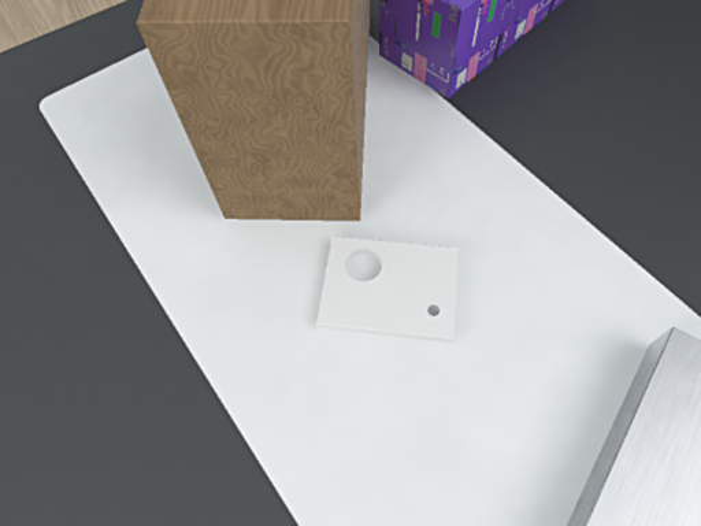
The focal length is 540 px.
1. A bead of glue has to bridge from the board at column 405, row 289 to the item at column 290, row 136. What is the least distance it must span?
~0.017 metres.
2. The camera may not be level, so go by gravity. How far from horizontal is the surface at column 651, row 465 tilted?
~0°.
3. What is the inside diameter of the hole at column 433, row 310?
~0.008 metres.
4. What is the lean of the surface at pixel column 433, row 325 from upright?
~90°.
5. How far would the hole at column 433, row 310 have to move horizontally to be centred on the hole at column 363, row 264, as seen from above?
~0.058 metres.
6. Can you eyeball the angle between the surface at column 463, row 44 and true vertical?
~0°.
